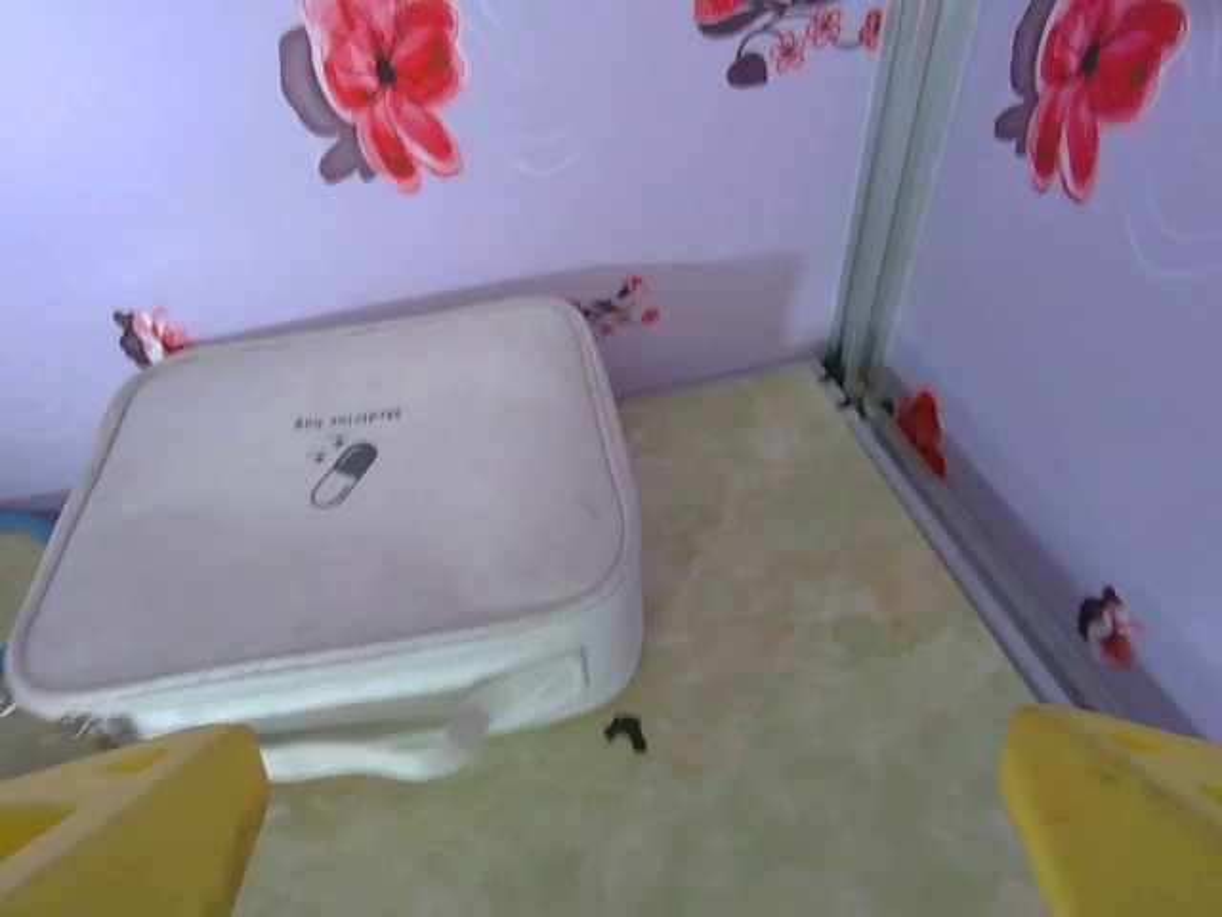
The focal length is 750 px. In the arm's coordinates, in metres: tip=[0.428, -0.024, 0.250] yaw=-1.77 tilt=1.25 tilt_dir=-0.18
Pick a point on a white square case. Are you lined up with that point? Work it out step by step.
White square case: pixel (346, 518)
Going straight down, the gripper lands: below the image
Error right in the image ≈ -0.128 m
Error up in the image ≈ 0.175 m
Image right, in the arm's axes = (cos(yaw), sin(yaw)) = (cos(-1.77), sin(-1.77)) = (-0.198, -0.980)
Image up, in the arm's axes = (-sin(yaw), cos(yaw)) = (0.980, -0.198)
Move = error right · image right + error up · image up = -0.128 · (-0.198, -0.980) + 0.175 · (0.980, -0.198) = (0.197, 0.091) m
Goal = tip + move = (0.428, -0.024) + (0.197, 0.091) = (0.625, 0.067) m
Distance to move = √(0.197² + 0.091²) = 0.217 m
Lined up (within 0.02 m)? 0.217 ≥ 0.02, so no
